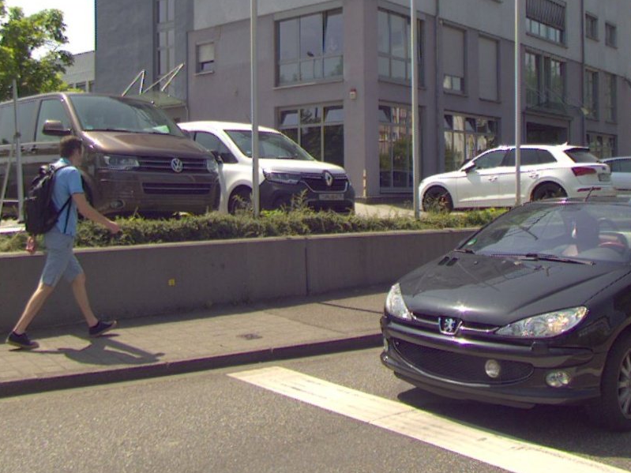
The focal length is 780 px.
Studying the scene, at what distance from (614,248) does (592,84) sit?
126ft

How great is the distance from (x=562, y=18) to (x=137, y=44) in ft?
68.9

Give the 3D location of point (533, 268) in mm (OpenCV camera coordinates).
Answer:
(1416, 192, 5310)

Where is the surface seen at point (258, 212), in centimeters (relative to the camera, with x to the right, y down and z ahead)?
(-71, -28, 956)

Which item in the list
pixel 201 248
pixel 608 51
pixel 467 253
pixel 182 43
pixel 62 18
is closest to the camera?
pixel 467 253

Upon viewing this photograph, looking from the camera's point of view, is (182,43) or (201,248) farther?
(182,43)

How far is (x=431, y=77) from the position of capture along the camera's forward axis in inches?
1159

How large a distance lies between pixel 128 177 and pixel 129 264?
5.39 ft

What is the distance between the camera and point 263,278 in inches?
352

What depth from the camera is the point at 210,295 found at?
8.40m

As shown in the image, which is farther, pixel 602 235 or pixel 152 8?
pixel 152 8

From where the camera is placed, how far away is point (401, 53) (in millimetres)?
30001

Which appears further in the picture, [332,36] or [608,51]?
[608,51]

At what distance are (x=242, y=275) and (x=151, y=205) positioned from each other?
1382 mm

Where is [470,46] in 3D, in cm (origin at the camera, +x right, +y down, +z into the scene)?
(621, -739, 3185)

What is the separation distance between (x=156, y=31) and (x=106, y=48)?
3.41 m

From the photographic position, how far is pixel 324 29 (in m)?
32.1

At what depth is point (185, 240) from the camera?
8580 mm

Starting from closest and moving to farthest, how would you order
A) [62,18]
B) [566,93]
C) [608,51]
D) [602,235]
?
[602,235] → [62,18] → [566,93] → [608,51]

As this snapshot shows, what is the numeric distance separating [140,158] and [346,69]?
60.2ft

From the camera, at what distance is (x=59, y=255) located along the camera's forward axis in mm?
6352

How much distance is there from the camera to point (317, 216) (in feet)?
33.5

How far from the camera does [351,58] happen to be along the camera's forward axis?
1042 inches
